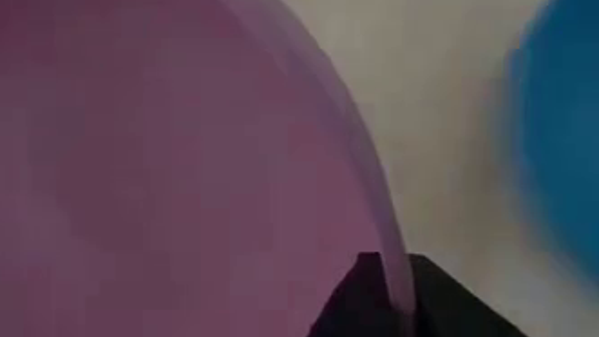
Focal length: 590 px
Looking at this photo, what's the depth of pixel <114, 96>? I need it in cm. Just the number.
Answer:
13.6
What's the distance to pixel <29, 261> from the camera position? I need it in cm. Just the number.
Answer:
15.4
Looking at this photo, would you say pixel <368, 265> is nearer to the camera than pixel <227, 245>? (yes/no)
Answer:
yes
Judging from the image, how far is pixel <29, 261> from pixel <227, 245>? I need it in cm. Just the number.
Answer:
5.5
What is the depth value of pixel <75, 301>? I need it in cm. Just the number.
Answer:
15.3
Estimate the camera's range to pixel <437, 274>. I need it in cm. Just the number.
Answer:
9.3
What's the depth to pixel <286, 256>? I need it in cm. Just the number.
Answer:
12.7
